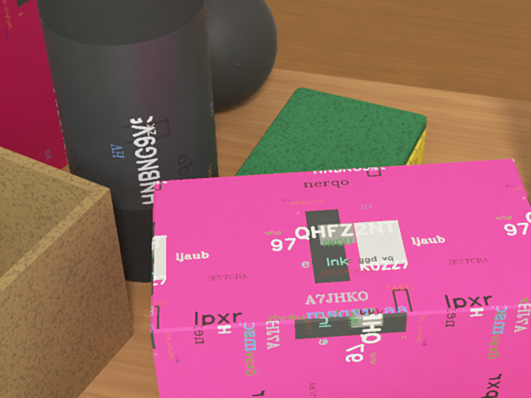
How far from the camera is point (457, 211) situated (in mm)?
355

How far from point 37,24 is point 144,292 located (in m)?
0.121

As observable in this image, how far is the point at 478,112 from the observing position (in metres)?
0.518

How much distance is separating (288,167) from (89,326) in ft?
0.378

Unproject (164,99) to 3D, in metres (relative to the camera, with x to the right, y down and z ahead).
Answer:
(-0.036, -0.036, 0.380)

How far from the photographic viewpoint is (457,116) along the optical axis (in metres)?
0.516

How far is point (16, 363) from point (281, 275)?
93mm

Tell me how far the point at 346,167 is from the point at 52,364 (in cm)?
15.1

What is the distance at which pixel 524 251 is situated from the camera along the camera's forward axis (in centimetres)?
34.0

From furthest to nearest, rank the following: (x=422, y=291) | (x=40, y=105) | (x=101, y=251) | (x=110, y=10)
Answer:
(x=40, y=105)
(x=101, y=251)
(x=110, y=10)
(x=422, y=291)

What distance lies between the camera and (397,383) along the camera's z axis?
0.343 m

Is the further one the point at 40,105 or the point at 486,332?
the point at 40,105

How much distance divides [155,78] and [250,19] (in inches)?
4.86

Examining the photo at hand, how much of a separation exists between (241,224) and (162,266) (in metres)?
0.032

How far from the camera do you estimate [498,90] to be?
1801 millimetres

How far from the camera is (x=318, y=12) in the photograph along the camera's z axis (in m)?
2.008

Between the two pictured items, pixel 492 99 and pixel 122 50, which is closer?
pixel 122 50

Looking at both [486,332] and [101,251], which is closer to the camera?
[486,332]

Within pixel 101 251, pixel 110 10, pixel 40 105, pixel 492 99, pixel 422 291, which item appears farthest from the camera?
pixel 492 99

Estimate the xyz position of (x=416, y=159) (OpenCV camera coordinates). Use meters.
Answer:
(0.067, -0.018, 0.473)

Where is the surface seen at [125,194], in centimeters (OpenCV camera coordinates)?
(-5.3, -0.2, 40.5)

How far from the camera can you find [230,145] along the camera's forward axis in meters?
0.504

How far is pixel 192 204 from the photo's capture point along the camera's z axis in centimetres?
36.2
